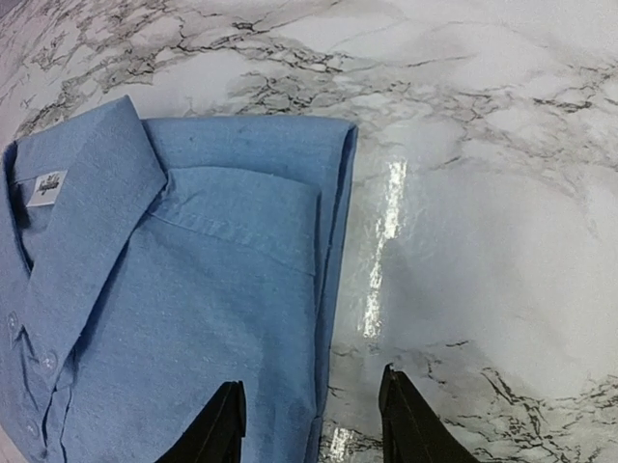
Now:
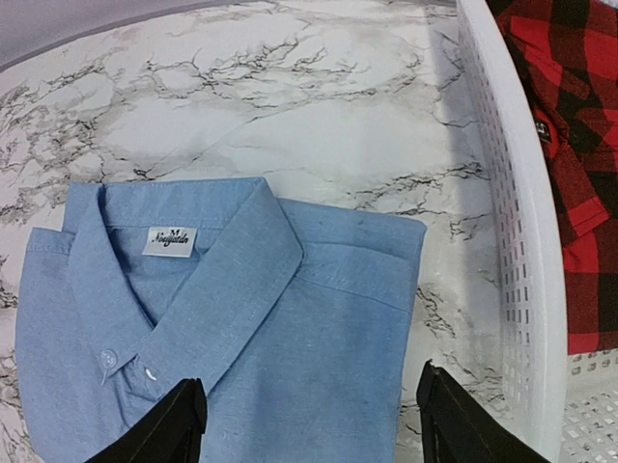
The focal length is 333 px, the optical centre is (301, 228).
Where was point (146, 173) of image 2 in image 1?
[253, 25]
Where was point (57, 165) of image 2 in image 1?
[115, 42]
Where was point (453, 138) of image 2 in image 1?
out of view
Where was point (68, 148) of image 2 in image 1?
[131, 20]
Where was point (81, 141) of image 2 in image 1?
[150, 8]
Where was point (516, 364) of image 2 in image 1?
out of view
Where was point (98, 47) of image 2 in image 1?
out of view
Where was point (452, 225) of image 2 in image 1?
out of view
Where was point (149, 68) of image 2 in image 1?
out of view
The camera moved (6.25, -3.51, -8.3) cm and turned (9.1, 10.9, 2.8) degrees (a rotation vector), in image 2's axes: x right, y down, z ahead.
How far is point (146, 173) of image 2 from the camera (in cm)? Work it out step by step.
In image 1: (253, 25)
Lens distortion: too large to triangulate
Estimated depth: about 23.8 cm
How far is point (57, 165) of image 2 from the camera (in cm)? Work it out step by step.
In image 1: (115, 42)
Lens distortion: too large to triangulate
Estimated depth: about 25.7 cm
